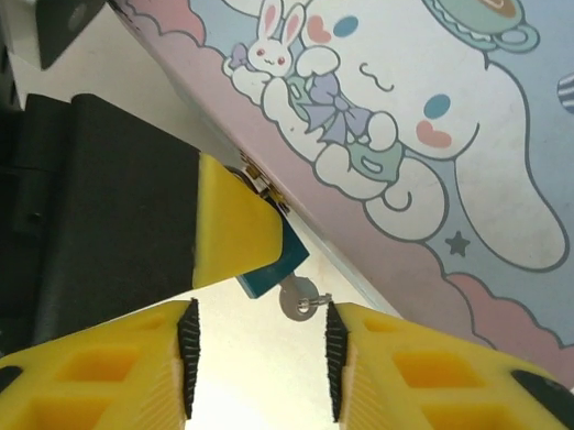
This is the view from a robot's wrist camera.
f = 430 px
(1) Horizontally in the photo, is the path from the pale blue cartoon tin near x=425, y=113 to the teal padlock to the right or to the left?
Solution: left
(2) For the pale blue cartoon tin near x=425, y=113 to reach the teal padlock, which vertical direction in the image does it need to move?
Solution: down
